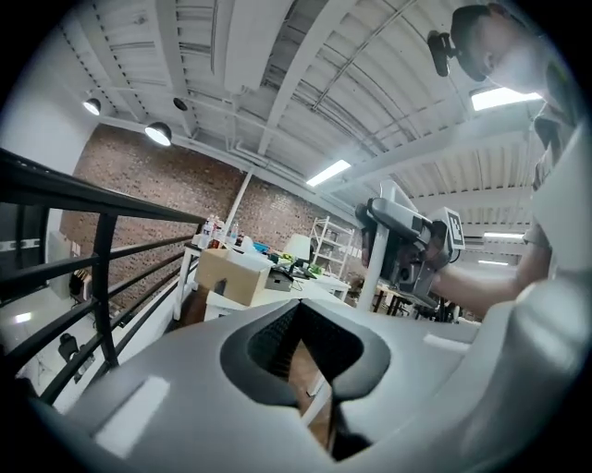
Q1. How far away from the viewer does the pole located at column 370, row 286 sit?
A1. About 18 cm.

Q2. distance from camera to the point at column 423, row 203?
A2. About 254 cm.

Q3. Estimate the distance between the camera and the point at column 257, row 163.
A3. About 302 cm.

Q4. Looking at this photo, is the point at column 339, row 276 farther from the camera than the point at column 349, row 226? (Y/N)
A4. N.

